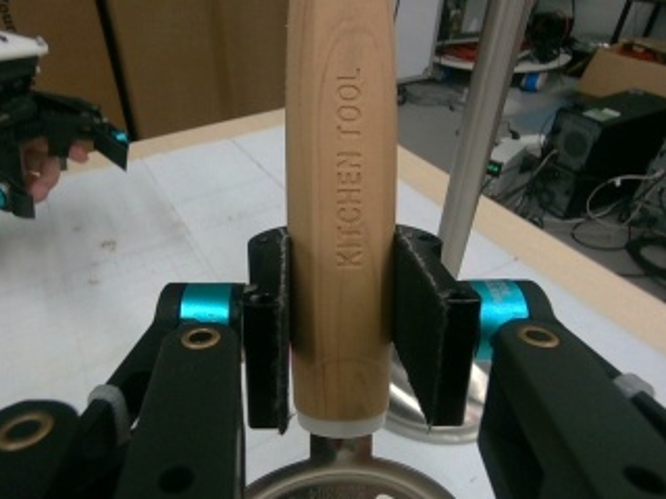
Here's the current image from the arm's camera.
**Range to the spot at (340,429) in mm?**
around 95 millimetres

**Determine the distance from the wooden-handled utensil at (342,208) to the spot at (650,350). Answer in mm.**
around 361 millimetres

**What's the distance to the wooden-handled utensil at (342,208) from the camera position in mm?**
around 91 millimetres

**Which has more distance from the camera: the spot at (431,109) or the spot at (558,208)?**
the spot at (431,109)

**Q: distance between the spot at (413,23) and the spot at (431,109) in mm?**
around 449 millimetres

**Camera-wise, the spot at (650,350) or the spot at (413,23), which is closer?**
the spot at (650,350)

**Range to the spot at (38,196) in mm?**
around 392 millimetres

